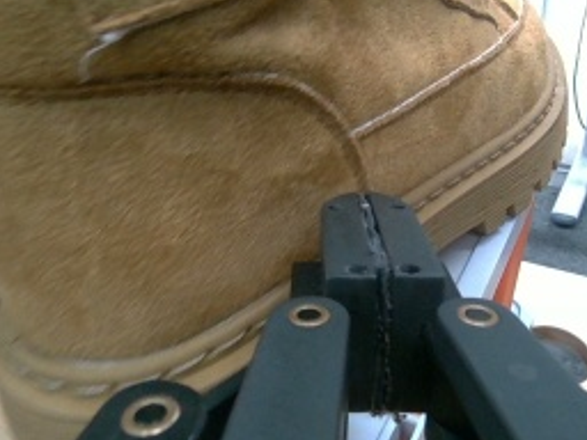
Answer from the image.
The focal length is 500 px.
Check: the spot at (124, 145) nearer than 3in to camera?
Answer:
No
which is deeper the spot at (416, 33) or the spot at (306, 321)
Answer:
The spot at (416, 33)
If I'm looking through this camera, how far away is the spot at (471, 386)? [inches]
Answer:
2.4in
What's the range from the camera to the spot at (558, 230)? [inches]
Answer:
51.8in
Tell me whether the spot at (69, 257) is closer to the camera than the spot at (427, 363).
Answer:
No
